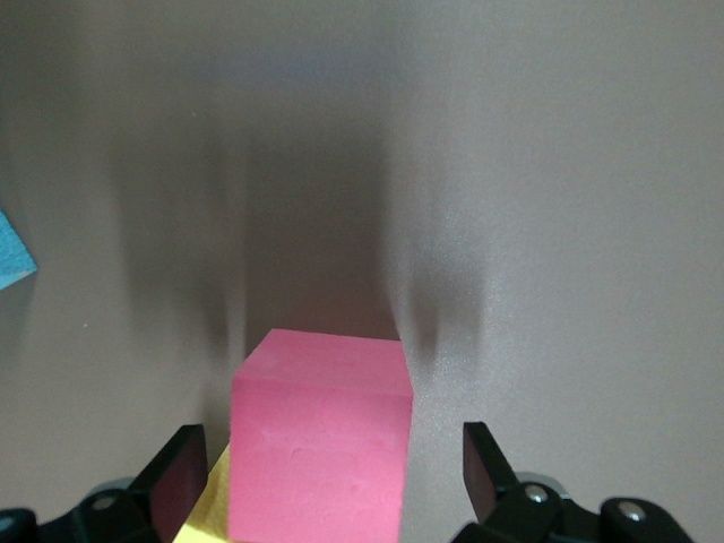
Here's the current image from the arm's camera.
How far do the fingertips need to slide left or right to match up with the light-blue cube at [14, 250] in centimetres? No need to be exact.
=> Something like 14 cm left.
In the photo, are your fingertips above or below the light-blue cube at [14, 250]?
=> In the photo, the fingertips are below the light-blue cube at [14, 250].
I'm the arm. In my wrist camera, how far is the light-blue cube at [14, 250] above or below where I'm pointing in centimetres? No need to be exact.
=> The light-blue cube at [14, 250] is 7 cm up.
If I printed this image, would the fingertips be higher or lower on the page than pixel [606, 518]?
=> In the image, the fingertips appear higher than pixel [606, 518].
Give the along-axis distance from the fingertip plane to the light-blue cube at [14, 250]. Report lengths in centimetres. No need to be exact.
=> Close to 4 cm.
